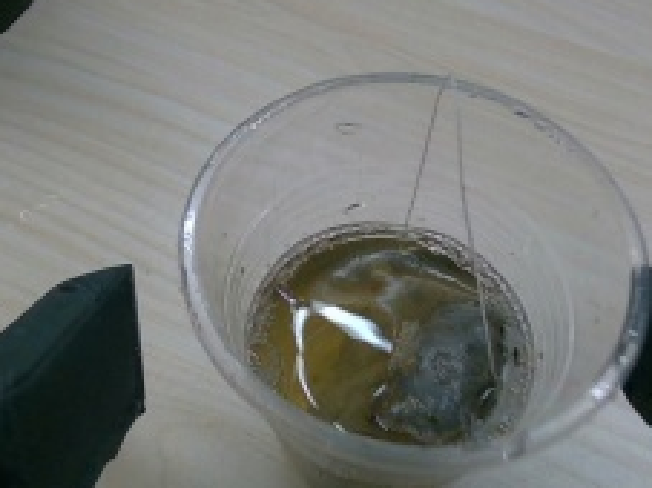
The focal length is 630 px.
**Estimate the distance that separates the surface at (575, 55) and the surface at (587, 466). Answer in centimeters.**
17.3 cm

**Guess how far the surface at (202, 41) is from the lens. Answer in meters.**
0.265 m

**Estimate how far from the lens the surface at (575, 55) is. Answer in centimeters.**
26.3 cm

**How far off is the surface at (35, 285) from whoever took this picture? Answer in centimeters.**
19.6 cm

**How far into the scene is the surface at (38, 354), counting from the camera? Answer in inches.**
2.8 in

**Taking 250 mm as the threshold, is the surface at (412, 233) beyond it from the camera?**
no

